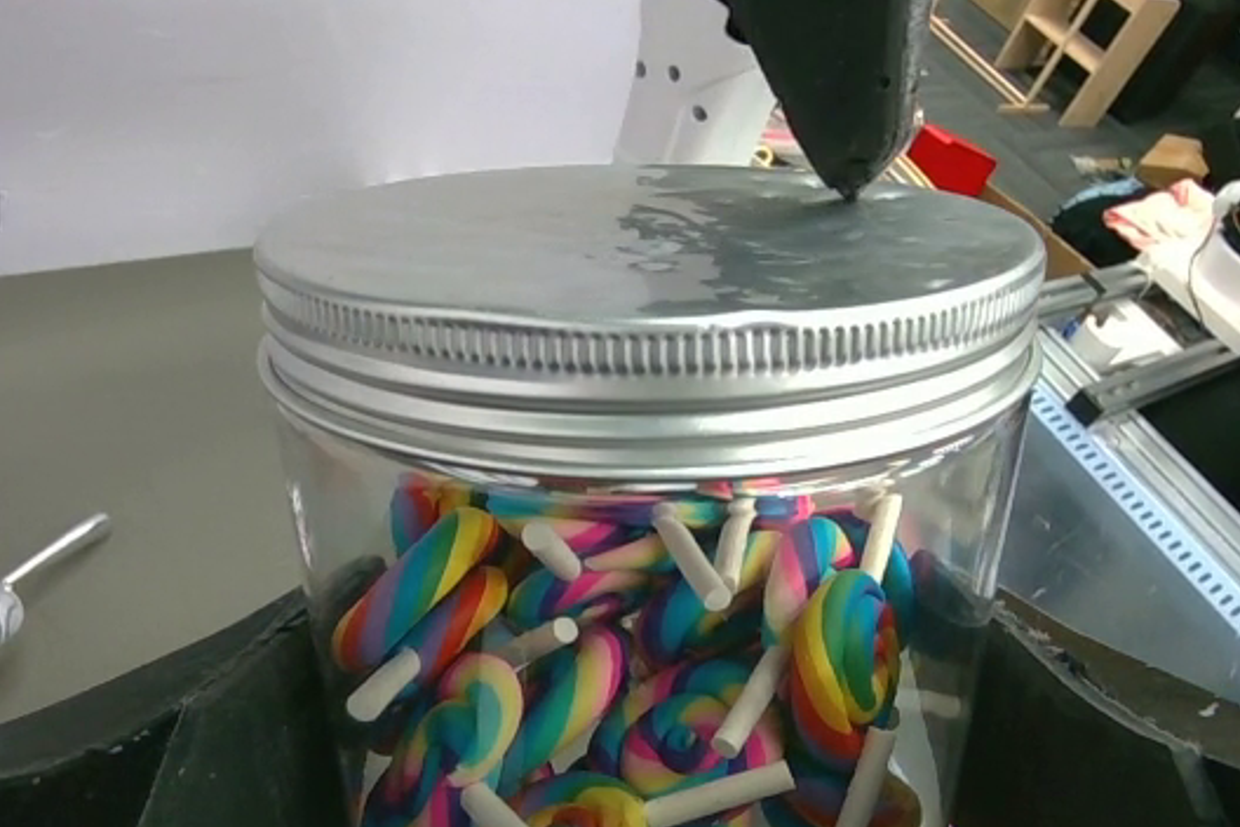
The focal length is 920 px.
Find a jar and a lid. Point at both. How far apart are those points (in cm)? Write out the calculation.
Jar: at (654, 445), depth ≈ 6.9 cm
Lid: at (574, 323), depth ≈ 6.6 cm
Gap across the image ≈ 1.0 cm
Depth gap = 6.9 - 6.6 = 0.3 cm
Straight-line distance = sqrt(gap across the image^2 + depth gap^2) = sqrt(1.0^2 + 0.3^2) = 1.0 cm
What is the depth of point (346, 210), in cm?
10.5
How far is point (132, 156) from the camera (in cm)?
62.0
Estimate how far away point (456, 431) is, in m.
0.072
